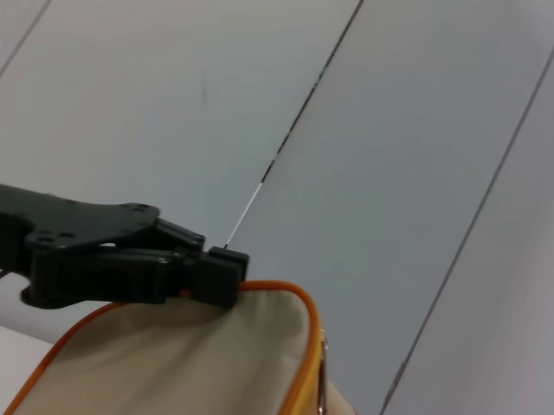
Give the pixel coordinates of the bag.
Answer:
[217, 354]

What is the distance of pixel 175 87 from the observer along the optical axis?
2.682 ft

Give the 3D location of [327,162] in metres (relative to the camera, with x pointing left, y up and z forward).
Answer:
(-0.072, 0.074, 0.845)

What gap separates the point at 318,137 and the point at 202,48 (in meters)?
0.232

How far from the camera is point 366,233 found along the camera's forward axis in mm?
739

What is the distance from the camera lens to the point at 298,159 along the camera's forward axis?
88.7 centimetres

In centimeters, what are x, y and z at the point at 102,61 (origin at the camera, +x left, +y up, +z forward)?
(25.7, 21.0, 75.3)

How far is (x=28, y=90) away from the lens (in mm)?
711

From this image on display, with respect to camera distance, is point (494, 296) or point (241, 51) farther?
point (241, 51)

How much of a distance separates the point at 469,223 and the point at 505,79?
209mm

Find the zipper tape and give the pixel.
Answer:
(311, 347)

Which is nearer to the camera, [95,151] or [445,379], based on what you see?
[445,379]

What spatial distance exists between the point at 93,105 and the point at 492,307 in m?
0.595

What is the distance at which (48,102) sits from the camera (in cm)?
72.7

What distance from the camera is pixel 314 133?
2.914 ft

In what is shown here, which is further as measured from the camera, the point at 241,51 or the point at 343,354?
the point at 241,51

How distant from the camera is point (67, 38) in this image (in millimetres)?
722

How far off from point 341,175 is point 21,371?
0.512m

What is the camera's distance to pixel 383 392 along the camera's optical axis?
0.625 meters
